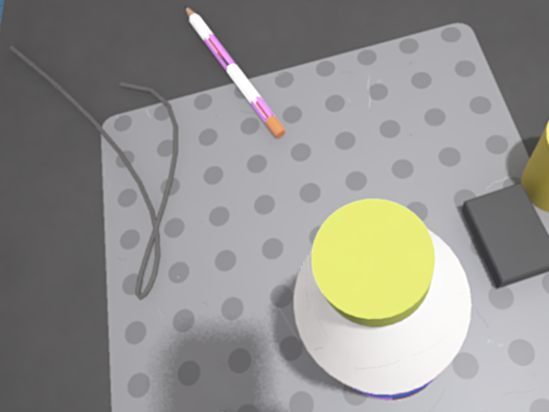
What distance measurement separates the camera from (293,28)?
36.7cm

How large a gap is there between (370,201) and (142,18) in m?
0.333

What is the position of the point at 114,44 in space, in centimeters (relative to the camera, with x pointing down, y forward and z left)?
(-12.3, 39.8, 12.0)

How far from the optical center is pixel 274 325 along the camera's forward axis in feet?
0.957

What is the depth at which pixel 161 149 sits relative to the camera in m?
0.353

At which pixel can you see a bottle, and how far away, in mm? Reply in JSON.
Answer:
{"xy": [381, 290], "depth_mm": 121}

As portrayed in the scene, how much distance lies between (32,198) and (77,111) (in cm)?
6.9

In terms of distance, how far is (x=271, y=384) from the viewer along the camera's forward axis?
280 mm

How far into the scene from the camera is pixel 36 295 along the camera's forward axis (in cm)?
33.3

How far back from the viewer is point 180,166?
0.344 meters

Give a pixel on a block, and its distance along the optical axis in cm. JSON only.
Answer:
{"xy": [510, 235], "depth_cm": 26.3}

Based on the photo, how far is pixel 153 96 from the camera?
0.371 m

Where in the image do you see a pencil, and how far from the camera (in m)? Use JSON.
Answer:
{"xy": [236, 75], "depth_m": 0.352}

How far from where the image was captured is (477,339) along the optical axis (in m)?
0.264

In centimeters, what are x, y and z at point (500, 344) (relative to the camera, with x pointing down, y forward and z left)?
(7.2, 26.1, -11.7)
